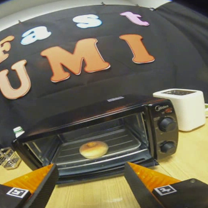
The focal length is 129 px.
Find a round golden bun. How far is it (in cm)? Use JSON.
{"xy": [93, 149], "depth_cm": 28.8}
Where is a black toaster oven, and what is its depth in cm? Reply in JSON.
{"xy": [110, 110], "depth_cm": 24.1}
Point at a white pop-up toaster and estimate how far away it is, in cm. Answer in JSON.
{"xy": [185, 107], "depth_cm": 32.6}
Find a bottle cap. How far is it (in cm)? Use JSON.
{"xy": [18, 130], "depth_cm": 44.8}
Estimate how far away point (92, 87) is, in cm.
80.2
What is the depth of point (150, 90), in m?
0.786
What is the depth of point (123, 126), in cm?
41.1
